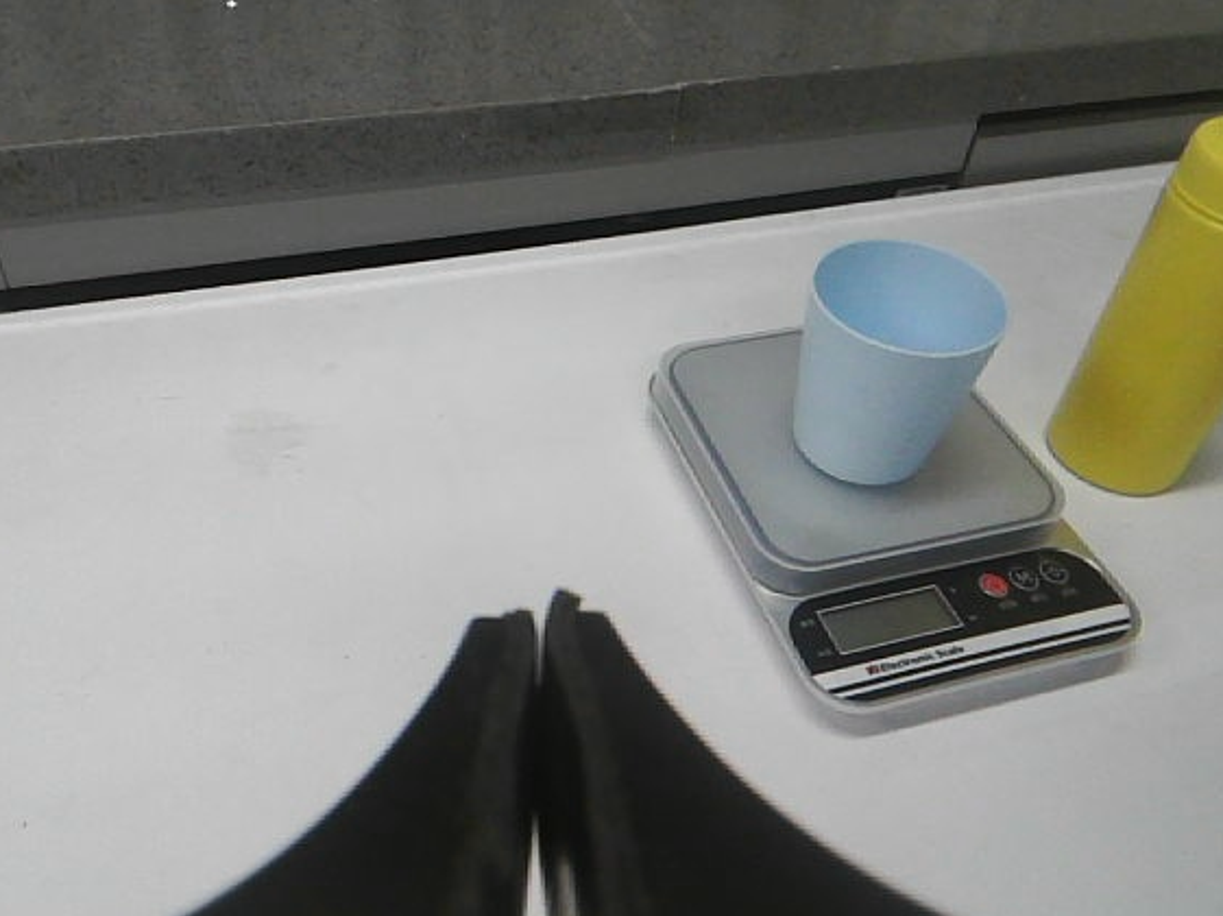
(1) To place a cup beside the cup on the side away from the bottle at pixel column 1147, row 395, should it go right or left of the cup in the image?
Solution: Left
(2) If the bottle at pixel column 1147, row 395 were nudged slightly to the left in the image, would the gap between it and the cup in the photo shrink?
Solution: Yes
